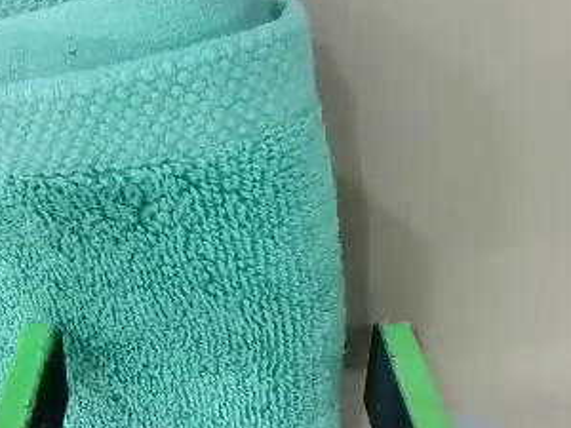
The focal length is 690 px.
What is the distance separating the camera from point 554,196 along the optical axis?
0.469ft

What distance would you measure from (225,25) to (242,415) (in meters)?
0.08

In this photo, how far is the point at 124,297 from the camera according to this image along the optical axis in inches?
5.28

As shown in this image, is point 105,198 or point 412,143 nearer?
point 105,198

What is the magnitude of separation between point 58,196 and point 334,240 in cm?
5.2

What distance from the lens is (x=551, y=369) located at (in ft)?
0.51

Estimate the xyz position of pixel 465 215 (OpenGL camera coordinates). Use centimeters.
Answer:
(4.0, -0.1, -14.8)

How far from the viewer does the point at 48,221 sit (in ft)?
0.42

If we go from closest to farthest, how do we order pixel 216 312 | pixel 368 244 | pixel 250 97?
pixel 250 97 < pixel 216 312 < pixel 368 244

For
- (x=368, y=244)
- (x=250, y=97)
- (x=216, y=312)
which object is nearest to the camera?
(x=250, y=97)

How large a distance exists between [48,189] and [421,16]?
0.269ft

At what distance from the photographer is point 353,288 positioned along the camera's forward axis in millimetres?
159

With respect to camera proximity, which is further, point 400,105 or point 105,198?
point 400,105

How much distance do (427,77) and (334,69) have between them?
2.0 centimetres

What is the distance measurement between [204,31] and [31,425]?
7.4 centimetres

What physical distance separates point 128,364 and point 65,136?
54 mm

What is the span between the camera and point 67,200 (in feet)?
0.41

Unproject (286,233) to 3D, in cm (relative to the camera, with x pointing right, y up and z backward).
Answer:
(0.0, -0.3, -12.3)

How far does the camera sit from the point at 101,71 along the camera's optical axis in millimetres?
109

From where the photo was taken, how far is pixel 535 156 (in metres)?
0.14

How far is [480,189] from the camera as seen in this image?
14.6cm

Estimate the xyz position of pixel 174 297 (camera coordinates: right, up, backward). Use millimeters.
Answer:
(-21, -16, -132)

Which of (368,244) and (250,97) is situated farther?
(368,244)
